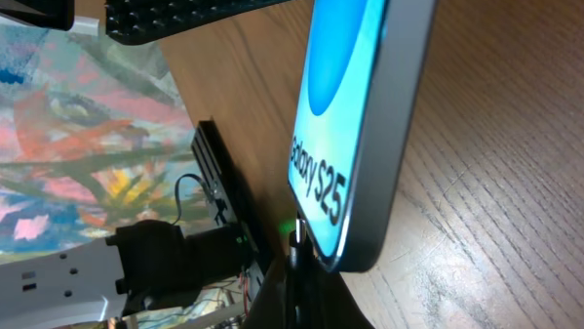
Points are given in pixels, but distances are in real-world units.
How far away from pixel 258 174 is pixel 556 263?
0.30 metres

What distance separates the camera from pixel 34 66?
2.169 ft

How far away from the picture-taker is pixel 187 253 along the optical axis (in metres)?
0.34

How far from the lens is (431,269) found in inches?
8.88

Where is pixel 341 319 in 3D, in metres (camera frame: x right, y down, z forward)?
(0.010, 0.030, 0.061)

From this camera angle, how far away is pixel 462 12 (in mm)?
191

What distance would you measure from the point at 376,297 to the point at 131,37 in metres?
0.26

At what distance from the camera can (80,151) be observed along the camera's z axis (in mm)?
893

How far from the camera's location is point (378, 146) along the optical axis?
0.157ft

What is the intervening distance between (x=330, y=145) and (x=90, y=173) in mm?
1109

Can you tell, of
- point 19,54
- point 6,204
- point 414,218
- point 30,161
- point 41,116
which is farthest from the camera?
point 6,204

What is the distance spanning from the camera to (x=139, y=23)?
9.8 cm

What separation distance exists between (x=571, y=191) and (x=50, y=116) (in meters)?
0.96

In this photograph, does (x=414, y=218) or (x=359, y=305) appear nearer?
(x=414, y=218)

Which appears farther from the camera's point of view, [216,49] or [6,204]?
[6,204]

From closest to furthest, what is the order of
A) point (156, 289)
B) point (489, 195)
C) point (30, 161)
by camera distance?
point (489, 195) < point (156, 289) < point (30, 161)

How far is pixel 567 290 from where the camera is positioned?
6.49 inches

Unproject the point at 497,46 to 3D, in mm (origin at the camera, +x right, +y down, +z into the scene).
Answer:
(117, -67, 178)

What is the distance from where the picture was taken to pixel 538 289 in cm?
17.5

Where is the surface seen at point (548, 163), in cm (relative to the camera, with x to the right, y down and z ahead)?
(13.5, -0.1, 16.5)

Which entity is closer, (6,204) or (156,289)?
(156,289)

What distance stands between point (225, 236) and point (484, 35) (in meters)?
0.32

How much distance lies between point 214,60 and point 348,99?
0.45m
